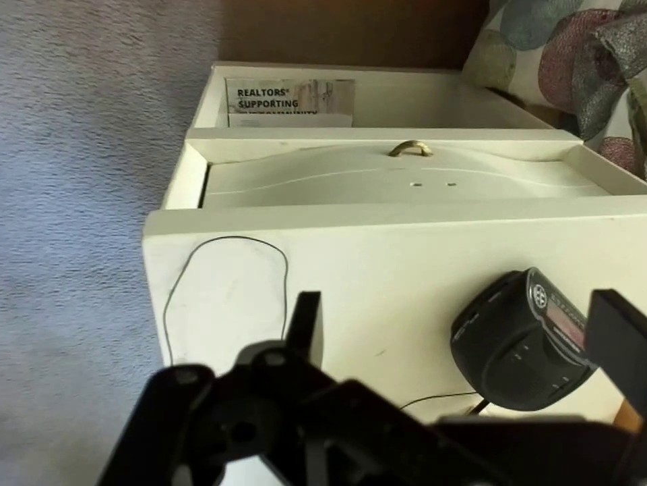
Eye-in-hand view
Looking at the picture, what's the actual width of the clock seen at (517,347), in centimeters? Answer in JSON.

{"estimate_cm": 11.1}

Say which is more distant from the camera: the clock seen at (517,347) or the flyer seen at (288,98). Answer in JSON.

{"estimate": "flyer"}

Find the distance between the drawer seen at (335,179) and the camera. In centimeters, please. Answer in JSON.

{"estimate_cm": 49.7}

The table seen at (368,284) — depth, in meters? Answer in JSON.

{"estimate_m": 0.390}

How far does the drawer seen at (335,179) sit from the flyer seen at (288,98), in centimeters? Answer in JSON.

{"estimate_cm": 47.8}

